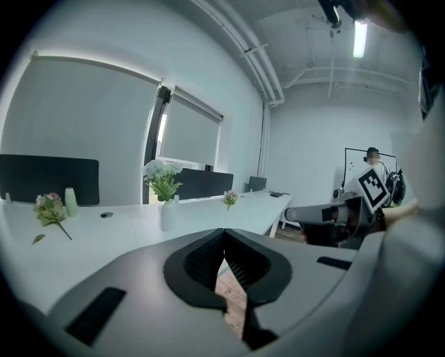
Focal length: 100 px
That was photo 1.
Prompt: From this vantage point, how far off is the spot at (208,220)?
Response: 0.54 metres

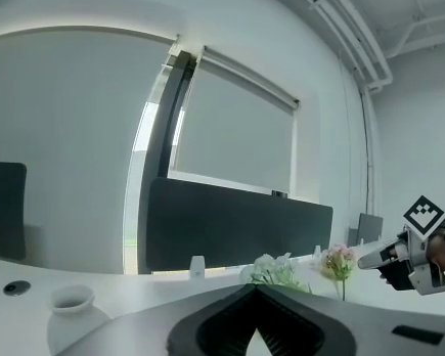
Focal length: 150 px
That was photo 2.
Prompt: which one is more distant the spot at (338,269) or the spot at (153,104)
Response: The spot at (153,104)

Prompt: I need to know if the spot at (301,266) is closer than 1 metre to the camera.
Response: Yes

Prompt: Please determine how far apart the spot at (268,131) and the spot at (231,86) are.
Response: 0.32 metres

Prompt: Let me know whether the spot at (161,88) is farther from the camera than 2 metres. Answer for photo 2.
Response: No

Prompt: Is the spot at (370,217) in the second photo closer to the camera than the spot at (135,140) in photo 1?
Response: No

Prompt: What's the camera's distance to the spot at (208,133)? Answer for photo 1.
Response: 1.18 metres

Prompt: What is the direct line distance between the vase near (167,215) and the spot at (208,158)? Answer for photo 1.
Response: 0.95 metres

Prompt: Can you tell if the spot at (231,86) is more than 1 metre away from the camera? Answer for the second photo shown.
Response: No

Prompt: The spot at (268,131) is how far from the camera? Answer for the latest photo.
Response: 0.89 metres

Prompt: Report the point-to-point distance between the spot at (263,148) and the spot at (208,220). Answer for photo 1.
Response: 1.96 metres

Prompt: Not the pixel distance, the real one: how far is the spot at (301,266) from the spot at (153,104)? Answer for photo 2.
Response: 0.91 metres

